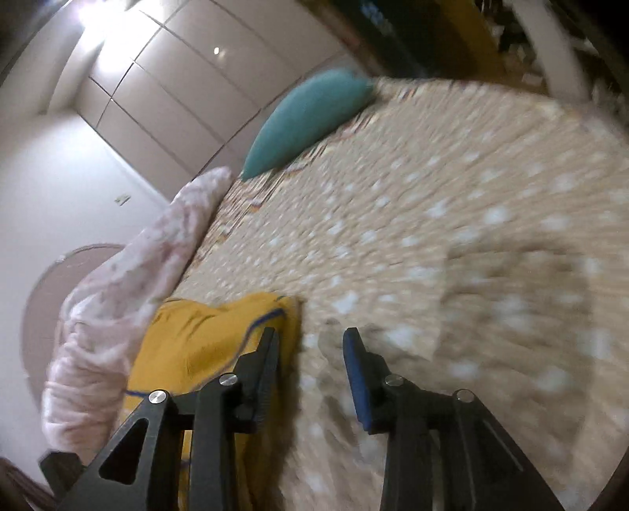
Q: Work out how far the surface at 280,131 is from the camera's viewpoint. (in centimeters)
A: 52.8
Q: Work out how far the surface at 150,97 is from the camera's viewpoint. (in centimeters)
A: 134.4
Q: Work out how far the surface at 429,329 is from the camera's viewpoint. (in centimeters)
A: 11.0
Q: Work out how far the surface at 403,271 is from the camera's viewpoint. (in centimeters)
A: 14.4
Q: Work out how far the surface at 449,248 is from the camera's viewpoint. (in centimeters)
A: 12.8
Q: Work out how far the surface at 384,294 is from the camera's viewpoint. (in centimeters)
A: 14.4
